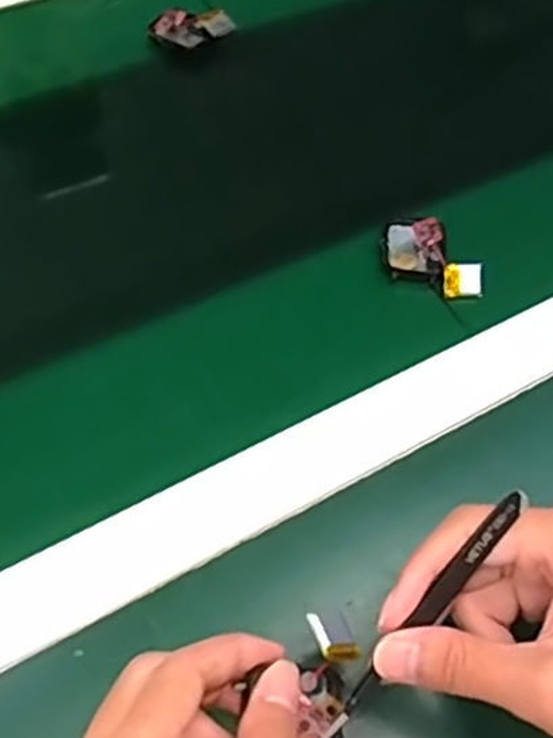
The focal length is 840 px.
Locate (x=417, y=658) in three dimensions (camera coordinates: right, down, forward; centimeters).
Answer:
(5.2, 10.6, 31.2)

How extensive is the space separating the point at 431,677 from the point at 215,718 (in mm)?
85

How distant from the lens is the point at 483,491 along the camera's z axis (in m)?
0.42

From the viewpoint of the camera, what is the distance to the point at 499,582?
0.34 meters

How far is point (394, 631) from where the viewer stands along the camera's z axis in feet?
1.04

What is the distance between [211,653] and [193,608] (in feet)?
0.26

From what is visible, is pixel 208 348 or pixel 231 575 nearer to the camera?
pixel 231 575

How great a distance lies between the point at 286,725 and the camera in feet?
1.00

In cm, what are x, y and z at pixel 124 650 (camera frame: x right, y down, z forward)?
(-6.5, 12.0, 37.4)

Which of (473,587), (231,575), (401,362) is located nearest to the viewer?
(473,587)

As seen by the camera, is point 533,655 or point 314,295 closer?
point 533,655

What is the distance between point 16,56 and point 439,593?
3.171ft

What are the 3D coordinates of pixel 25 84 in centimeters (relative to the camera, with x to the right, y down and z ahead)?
(-32.5, -36.9, 108.3)

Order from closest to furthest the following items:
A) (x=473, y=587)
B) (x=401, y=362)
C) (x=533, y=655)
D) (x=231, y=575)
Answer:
(x=533, y=655)
(x=473, y=587)
(x=231, y=575)
(x=401, y=362)

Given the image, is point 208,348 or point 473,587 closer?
point 473,587

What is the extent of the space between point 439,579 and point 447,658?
28 millimetres

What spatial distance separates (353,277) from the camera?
19.37 inches

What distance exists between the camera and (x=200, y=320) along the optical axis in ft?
1.68

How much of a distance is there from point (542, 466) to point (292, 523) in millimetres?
131

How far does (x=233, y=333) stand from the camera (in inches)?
20.13

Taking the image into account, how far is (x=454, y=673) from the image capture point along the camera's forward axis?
0.31 meters

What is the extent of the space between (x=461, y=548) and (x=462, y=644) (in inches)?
1.35

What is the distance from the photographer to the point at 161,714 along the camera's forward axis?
0.28 meters
